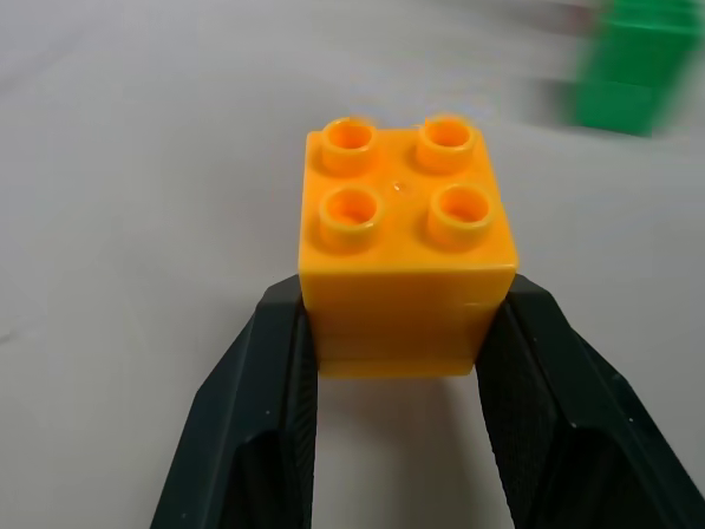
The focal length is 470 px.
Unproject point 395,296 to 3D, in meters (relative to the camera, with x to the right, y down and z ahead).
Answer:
(0.007, 0.005, 0.076)

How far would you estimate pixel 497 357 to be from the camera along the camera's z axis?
7.9 cm

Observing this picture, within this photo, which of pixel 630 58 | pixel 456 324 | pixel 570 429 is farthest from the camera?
pixel 630 58

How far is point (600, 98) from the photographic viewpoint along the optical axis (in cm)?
16.3

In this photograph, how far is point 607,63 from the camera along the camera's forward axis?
0.155 meters

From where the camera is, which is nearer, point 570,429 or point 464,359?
point 570,429

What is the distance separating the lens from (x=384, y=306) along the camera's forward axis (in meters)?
0.078

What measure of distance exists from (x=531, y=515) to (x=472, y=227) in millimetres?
42

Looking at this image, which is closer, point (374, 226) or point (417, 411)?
point (374, 226)

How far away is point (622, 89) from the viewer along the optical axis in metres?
0.159

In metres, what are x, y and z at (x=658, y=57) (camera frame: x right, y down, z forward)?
(0.100, -0.068, 0.150)

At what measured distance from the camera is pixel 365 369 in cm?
9.4

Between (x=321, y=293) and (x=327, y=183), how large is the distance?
0.020m

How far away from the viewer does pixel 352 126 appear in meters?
0.085

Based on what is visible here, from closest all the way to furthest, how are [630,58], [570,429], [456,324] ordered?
[570,429]
[456,324]
[630,58]

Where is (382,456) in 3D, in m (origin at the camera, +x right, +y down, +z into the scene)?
(0.006, 0.038, 0.093)

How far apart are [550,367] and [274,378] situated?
1.49 inches

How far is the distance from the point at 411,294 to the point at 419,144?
0.027 meters

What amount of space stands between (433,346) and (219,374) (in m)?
0.039

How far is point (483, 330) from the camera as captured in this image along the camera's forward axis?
0.271 ft

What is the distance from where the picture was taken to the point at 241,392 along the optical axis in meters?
0.062

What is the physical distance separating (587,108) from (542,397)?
0.141 m

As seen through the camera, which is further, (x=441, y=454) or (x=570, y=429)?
(x=441, y=454)
